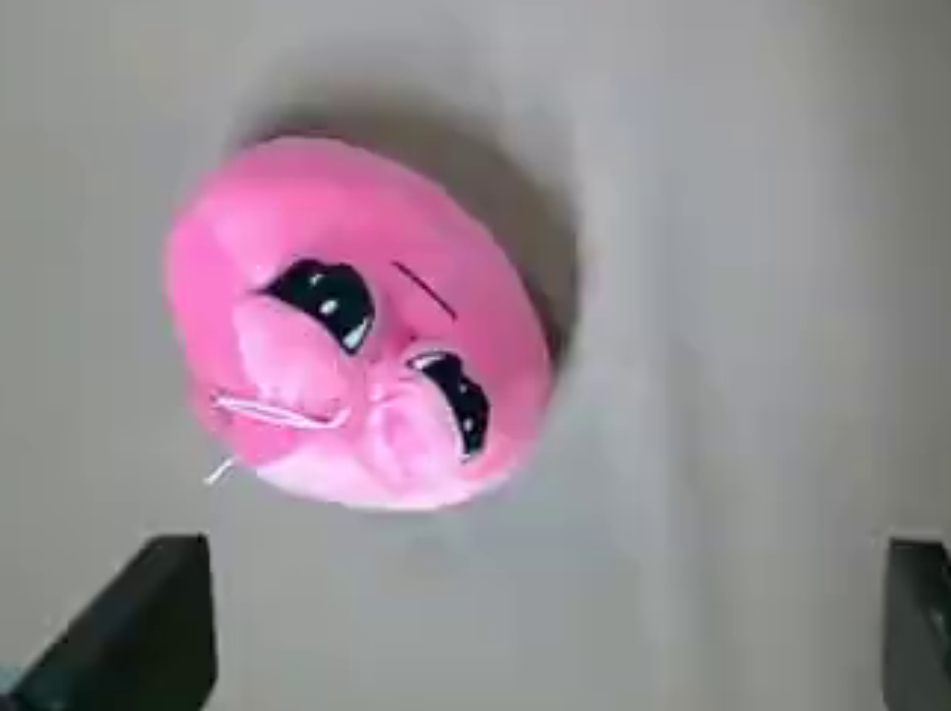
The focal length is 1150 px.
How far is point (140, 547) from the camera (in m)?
0.647
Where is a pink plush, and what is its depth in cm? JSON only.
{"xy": [358, 325], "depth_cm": 44.3}
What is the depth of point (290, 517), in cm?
63.7
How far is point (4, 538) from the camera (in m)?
0.652
